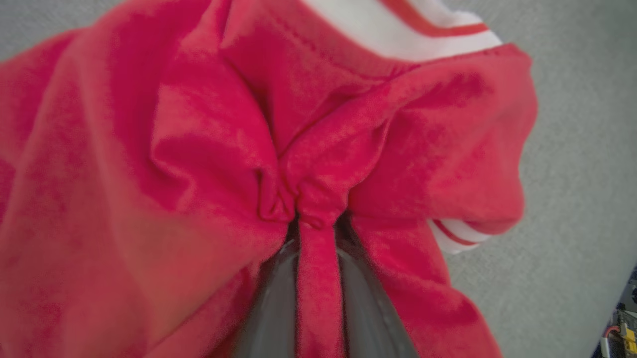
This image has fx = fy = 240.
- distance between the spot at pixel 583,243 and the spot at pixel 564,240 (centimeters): 1.8
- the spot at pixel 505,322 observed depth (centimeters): 12.4
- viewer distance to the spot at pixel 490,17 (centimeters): 13.7
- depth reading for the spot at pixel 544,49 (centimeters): 14.3
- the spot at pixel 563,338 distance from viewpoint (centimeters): 13.2
